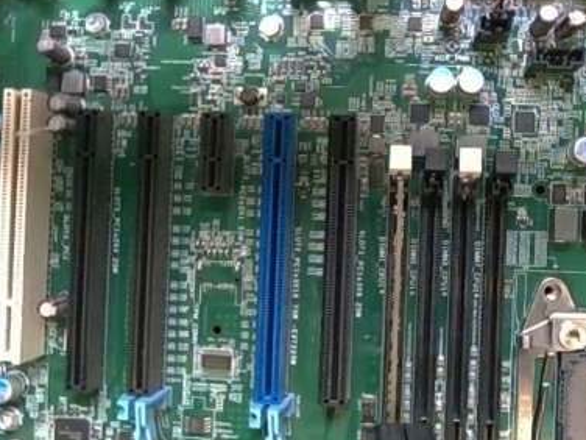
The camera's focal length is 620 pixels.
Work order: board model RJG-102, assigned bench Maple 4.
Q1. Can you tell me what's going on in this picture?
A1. It shows a close-up of a green computer circuit board with several long expansion slots, a group of narrower memory slots and many small electronic components.

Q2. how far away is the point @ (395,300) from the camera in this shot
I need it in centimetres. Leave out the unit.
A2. 18.2

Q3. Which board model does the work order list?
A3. The work order lists board model RJG-102.

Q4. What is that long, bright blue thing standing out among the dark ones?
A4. It's an expansion slot on a computer motherboard.

